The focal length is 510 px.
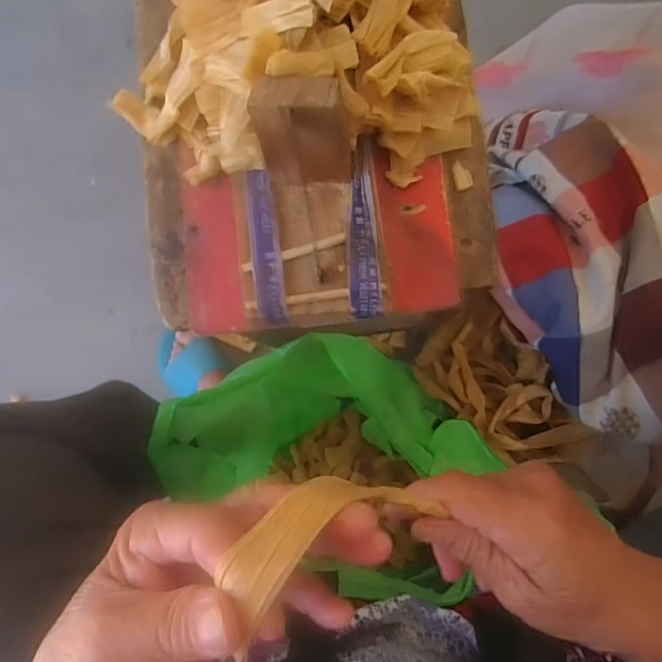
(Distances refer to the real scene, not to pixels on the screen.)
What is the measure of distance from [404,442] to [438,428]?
2.72 inches

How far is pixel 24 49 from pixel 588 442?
1.069m

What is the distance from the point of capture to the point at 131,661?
177mm

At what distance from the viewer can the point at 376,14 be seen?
0.928ft

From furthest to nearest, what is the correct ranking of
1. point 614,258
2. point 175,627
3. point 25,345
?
point 25,345
point 614,258
point 175,627

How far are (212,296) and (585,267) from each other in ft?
1.322

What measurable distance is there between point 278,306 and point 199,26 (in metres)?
0.155

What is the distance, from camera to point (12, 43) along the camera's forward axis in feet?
2.838

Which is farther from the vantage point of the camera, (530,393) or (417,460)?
(530,393)

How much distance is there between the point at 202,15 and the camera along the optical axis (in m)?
0.269

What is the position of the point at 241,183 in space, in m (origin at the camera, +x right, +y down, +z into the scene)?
(-0.054, -0.089, 0.309)

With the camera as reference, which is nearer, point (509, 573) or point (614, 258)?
point (509, 573)

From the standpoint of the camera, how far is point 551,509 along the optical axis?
0.232 meters

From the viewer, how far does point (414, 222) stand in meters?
0.315

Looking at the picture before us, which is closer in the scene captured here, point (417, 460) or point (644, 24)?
point (417, 460)

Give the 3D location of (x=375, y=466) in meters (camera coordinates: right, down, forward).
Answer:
(0.056, 0.168, 0.631)

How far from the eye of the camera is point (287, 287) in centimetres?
30.2

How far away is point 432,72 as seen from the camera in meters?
0.291

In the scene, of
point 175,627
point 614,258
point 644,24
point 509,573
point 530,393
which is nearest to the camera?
point 175,627

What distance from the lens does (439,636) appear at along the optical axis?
0.294m

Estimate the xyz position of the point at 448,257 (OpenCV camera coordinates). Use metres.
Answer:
(0.072, -0.045, 0.311)

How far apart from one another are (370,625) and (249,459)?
35.9cm

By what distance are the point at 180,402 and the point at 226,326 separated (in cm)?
18.6
